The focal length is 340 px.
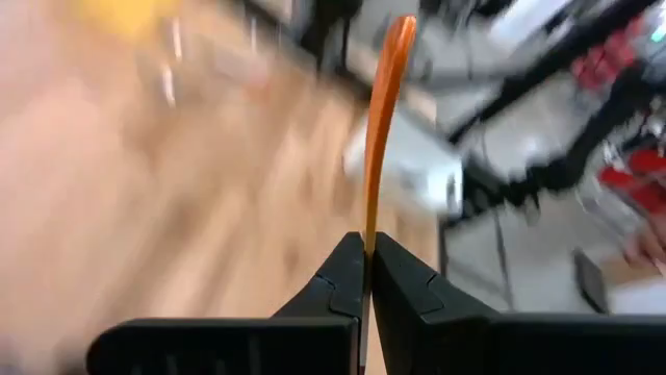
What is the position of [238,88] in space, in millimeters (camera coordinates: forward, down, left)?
(509, -154, 146)

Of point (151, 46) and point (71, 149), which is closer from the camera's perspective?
point (71, 149)

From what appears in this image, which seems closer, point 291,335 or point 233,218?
point 291,335

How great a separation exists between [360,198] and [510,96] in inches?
13.90

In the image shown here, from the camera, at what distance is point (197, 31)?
1.702 ft

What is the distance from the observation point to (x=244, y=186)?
426mm

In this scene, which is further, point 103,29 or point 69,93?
point 103,29

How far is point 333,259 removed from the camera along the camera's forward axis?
83 millimetres

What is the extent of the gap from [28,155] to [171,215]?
0.13 metres

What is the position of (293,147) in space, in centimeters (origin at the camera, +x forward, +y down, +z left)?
(51.2, -6.5, 6.2)

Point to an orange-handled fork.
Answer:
(380,115)

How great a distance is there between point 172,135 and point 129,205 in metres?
0.11

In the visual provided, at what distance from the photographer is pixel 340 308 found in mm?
60

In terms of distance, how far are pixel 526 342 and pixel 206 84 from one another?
0.51 metres

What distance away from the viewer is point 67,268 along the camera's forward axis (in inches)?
11.22

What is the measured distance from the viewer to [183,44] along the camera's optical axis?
0.49m

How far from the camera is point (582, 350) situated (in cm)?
3.6

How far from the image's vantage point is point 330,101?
0.62 m
